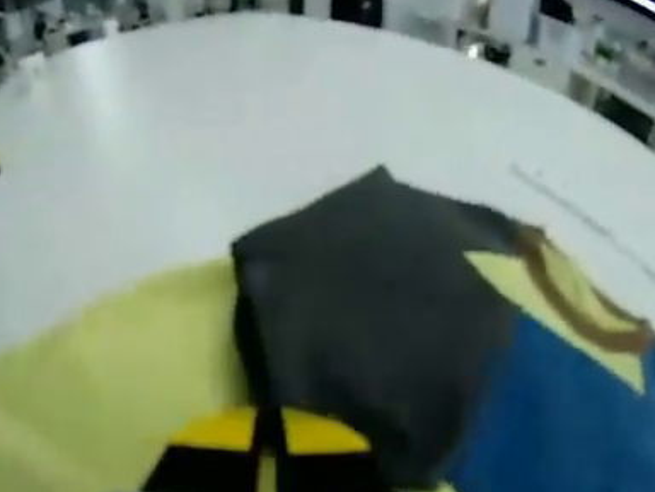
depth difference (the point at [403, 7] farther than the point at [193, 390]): 204 cm.
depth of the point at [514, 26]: 170 cm.
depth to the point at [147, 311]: 17 cm.
